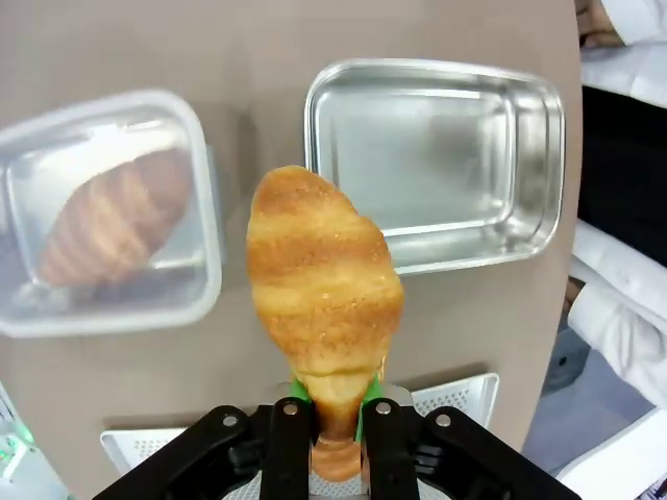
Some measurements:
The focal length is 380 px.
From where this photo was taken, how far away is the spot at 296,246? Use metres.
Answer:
0.107 metres, roughly.
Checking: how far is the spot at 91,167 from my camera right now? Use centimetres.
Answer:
Roughly 22.2 centimetres from the viewpoint.
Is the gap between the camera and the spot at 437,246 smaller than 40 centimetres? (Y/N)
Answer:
Y
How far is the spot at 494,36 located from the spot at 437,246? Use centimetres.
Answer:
My estimate is 17.7 centimetres.
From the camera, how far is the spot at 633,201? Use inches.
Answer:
Roughly 12.3 inches.
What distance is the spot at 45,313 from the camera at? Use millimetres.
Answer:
About 204 millimetres from the camera.
